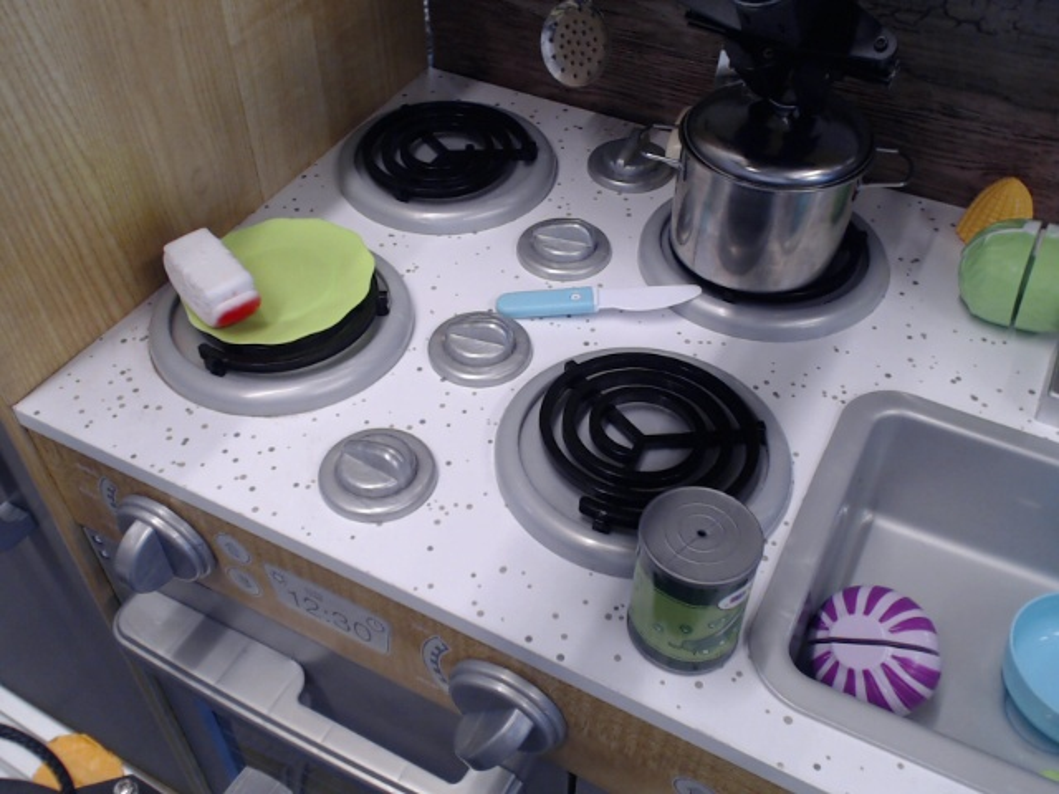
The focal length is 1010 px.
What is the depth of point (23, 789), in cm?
26.2
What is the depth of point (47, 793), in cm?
26.2
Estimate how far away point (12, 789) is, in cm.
26.2
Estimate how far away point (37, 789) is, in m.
0.262
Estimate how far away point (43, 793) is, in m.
0.262
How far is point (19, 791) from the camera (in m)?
0.262
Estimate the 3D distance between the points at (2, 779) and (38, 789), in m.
0.011
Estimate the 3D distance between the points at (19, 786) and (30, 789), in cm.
0.3
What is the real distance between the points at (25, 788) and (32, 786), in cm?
0.2
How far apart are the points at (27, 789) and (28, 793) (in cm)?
0.1
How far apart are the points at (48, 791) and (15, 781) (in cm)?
1.0
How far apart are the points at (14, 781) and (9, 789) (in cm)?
0.2
